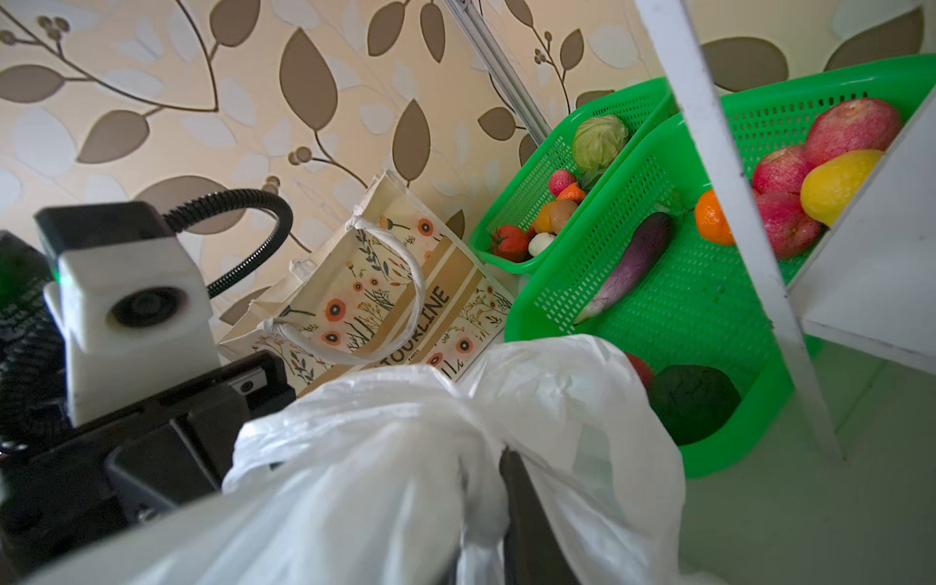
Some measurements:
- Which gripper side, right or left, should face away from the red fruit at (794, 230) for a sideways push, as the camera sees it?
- left
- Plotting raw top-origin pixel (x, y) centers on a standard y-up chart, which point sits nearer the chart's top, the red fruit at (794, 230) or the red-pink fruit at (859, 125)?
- the red fruit
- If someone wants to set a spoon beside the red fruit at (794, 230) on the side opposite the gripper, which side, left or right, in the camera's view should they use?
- right
